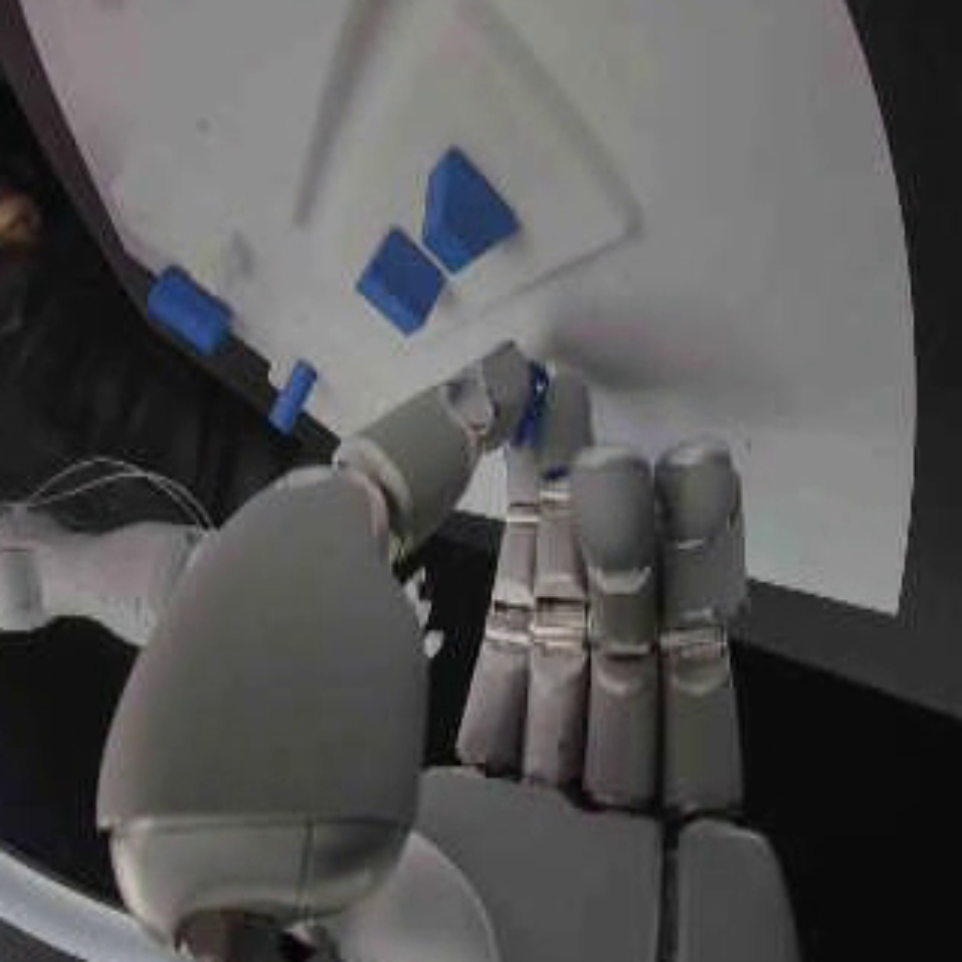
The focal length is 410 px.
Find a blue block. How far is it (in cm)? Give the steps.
Location: (465, 218)
Endpoints: (428, 180), (487, 248)
Size in pixels = √((487 − 428)² + (248 − 180)²) = 90 px
Real size ≈ 1.8 cm
Depth = focal length × real size / size in pixels = 410 × 1.8 / 90 = 8.2 cm
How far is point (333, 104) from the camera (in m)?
0.078
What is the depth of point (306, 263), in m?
0.160
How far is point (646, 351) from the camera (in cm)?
10.4
